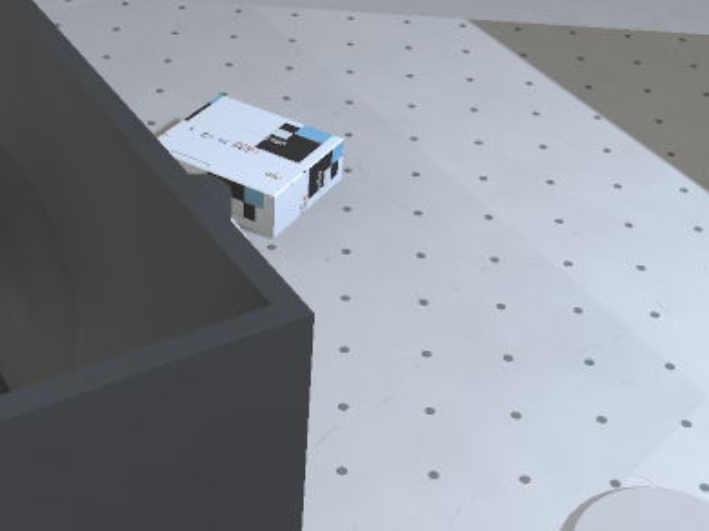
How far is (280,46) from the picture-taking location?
0.862 meters

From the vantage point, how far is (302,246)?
680 mm

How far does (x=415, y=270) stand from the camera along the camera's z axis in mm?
669

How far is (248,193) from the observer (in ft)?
2.215

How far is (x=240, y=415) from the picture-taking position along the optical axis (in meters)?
0.294

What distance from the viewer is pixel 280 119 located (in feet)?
2.393
